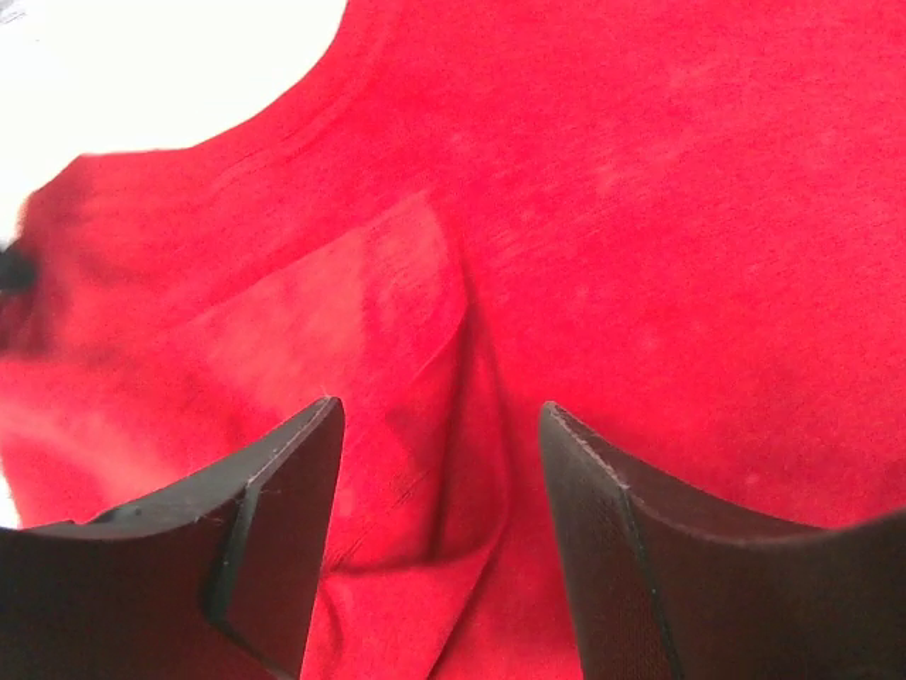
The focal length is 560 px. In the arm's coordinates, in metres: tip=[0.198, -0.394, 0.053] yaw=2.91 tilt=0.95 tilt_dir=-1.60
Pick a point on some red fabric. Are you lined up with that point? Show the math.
Red fabric: at (595, 213)
Going straight down, the gripper lands at: (461, 406)
Offset right in the image ≈ 0.041 m
Offset up in the image ≈ 0.060 m
Image right, in the arm's axes = (cos(yaw), sin(yaw)) = (cos(2.91), sin(2.91)) = (-0.973, 0.230)
Image up, in the arm's axes = (-sin(yaw), cos(yaw)) = (-0.230, -0.973)
Move = offset right · image right + offset up · image up = 0.041 · (-0.973, 0.230) + 0.060 · (-0.230, -0.973) = (-0.054, -0.049) m
Target = tip + move = (0.198, -0.394) + (-0.054, -0.049) = (0.144, -0.443) m
Distance to move = √((-0.054)² + (-0.049)²) = 0.073 m
Lined up (within 0.02 m)? 0.073 ≥ 0.02, so no
